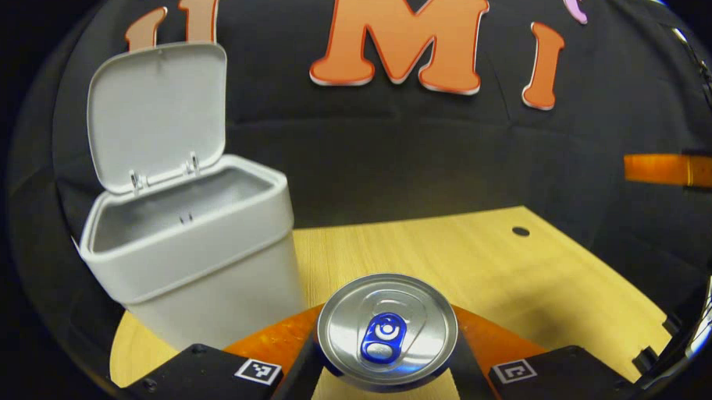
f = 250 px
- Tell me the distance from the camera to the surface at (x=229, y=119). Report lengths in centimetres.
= 44.3
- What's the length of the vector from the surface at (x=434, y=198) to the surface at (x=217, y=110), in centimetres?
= 53.7
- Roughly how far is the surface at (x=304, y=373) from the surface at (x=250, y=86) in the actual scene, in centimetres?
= 50.1
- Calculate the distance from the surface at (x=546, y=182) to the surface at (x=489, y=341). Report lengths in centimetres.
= 81.9
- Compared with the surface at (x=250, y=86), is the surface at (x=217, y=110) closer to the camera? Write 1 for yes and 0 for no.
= 1
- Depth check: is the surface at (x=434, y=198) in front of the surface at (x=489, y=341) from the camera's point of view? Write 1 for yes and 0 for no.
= 0
